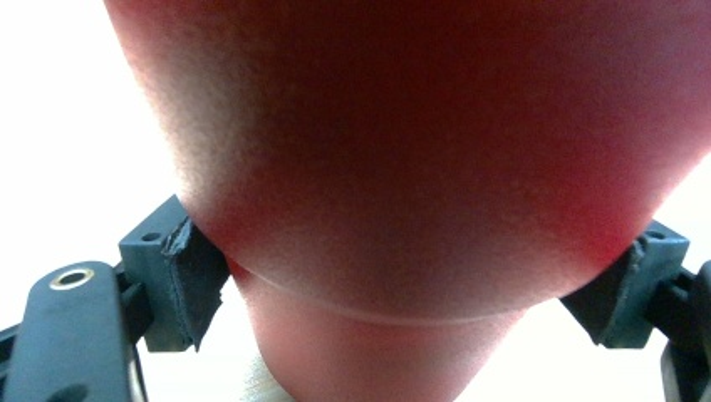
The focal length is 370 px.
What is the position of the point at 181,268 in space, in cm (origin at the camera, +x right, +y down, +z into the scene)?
(-3.5, 1.4, 7.3)

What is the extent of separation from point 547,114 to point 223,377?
0.144 meters

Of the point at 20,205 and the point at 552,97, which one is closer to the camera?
the point at 552,97

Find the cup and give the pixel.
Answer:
(420, 168)

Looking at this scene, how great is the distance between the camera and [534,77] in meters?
0.032

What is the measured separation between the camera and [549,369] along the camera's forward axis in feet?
0.478

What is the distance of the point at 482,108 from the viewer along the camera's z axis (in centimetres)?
3.3

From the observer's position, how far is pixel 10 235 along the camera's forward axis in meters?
0.169

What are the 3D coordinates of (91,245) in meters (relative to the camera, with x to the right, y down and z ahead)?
(-0.125, 0.021, 0.171)

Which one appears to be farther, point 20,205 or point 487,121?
point 20,205

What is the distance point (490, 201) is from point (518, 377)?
133 mm

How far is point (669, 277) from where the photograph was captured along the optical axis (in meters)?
0.071

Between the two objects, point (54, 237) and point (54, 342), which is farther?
point (54, 237)

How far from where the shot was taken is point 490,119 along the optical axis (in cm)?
3.4

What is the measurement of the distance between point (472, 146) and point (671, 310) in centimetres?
6.5

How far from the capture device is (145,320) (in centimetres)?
7.3

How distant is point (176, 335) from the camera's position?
77 mm
